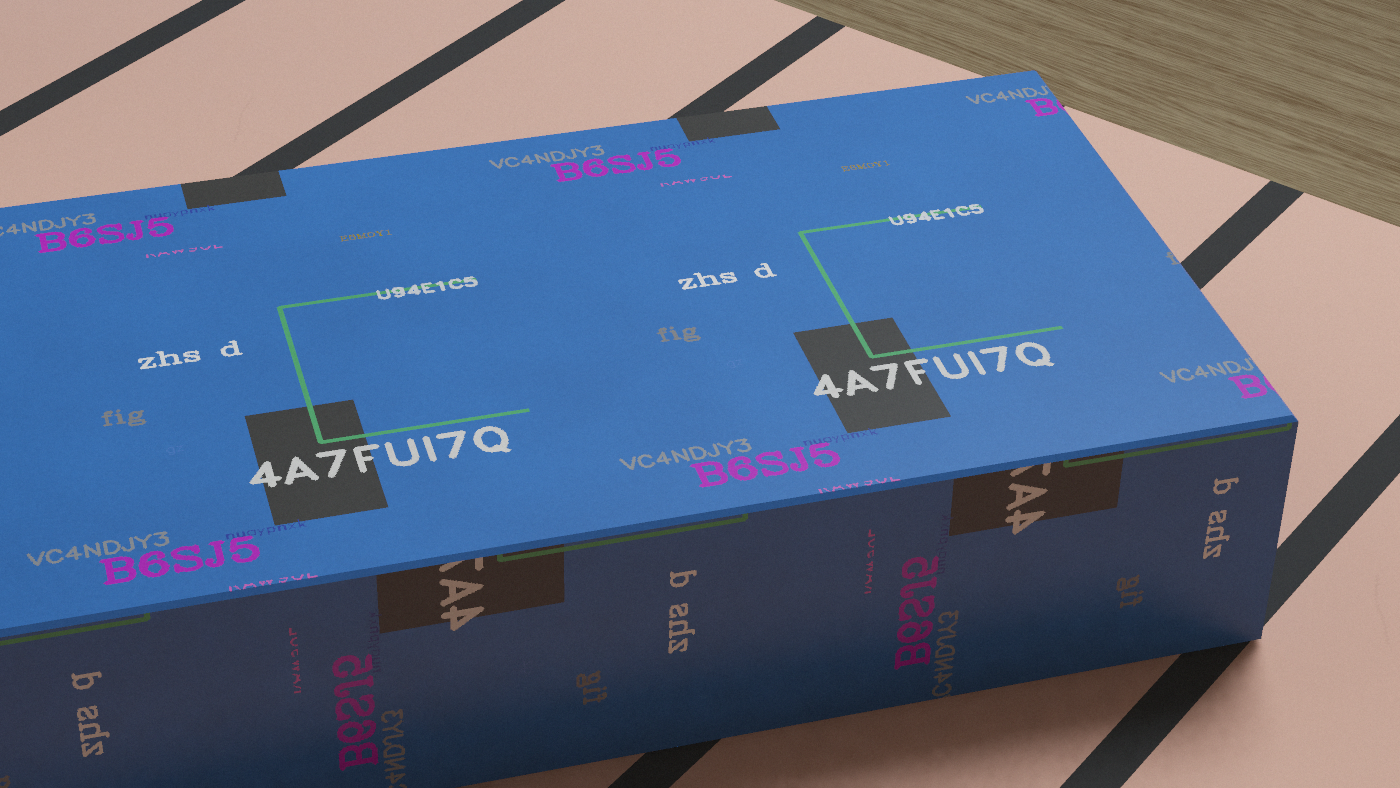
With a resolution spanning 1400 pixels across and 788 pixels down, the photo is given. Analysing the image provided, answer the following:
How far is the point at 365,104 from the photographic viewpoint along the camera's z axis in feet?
1.996

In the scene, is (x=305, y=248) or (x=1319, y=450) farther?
(x=1319, y=450)

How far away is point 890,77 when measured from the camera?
62.1 cm

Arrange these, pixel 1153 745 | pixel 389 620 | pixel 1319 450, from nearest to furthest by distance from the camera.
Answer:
1. pixel 389 620
2. pixel 1153 745
3. pixel 1319 450

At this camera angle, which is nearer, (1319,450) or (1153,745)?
(1153,745)

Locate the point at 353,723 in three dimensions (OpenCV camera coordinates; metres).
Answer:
(-0.051, 0.048, 0.433)

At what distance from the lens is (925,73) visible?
2.044 feet

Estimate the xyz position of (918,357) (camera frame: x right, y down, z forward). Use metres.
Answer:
(0.034, -0.006, 0.462)

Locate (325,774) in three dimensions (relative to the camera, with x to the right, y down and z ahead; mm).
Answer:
(-55, 56, 437)

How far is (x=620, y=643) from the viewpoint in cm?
43.8

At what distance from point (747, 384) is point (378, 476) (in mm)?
60

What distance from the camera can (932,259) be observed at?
48.4 centimetres

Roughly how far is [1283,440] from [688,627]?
0.314 feet

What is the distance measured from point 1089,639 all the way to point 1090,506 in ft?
0.090

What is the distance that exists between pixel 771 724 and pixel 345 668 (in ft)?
0.230

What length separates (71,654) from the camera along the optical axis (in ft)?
1.348

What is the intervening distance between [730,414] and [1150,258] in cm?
8.2

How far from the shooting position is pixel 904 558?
44.5cm

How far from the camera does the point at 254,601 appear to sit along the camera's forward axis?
0.414m

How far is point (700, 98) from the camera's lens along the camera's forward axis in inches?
24.13

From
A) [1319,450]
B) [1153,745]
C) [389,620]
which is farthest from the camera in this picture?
[1319,450]

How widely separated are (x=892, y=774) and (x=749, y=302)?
7.9 cm
